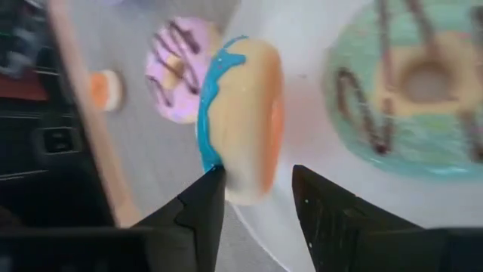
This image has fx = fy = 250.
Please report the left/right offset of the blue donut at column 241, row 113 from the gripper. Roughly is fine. left: 10 mm
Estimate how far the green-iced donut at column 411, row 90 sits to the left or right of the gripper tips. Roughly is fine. right: 56 mm
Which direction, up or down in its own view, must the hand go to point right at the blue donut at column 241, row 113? up
